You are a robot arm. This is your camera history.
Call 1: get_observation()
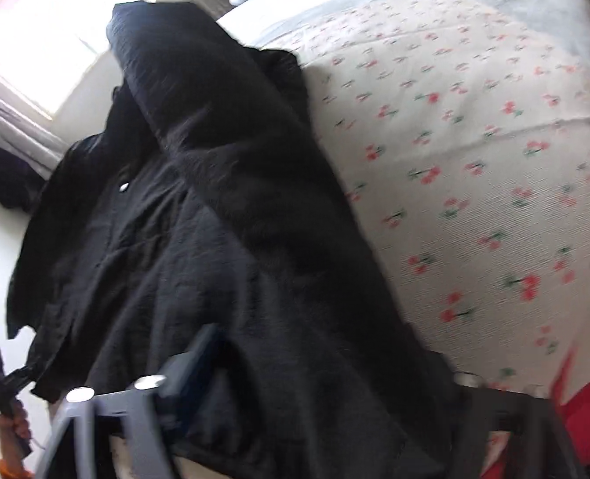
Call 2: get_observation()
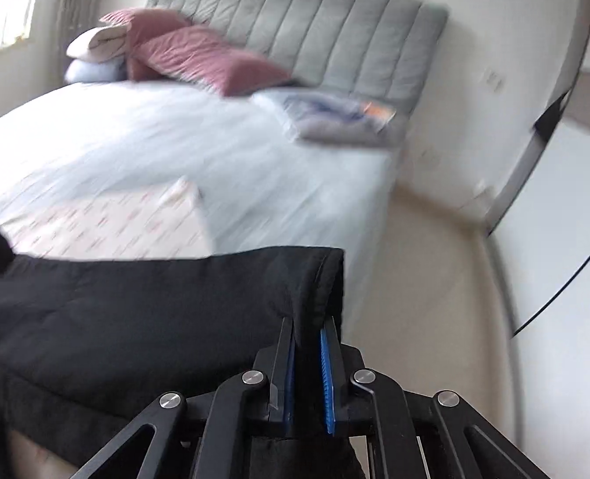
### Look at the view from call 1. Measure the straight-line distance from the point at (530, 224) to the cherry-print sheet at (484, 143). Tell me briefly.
Around 68 mm.

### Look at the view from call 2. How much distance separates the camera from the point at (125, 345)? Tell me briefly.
Close to 171 mm.

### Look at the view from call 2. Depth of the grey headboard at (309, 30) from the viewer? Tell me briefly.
955 mm.

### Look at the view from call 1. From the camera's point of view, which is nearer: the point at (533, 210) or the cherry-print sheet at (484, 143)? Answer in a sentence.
The point at (533, 210) is nearer the lens.

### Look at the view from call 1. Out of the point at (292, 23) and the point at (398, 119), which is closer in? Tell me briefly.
Looks like the point at (398, 119).

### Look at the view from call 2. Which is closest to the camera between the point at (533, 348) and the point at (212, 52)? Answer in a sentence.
The closer one is the point at (533, 348).

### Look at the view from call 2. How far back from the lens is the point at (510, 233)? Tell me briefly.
Close to 1036 mm.

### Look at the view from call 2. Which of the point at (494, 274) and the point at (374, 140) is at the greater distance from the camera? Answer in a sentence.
The point at (494, 274) is further away.

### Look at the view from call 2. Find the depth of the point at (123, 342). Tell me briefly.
173 mm or so.

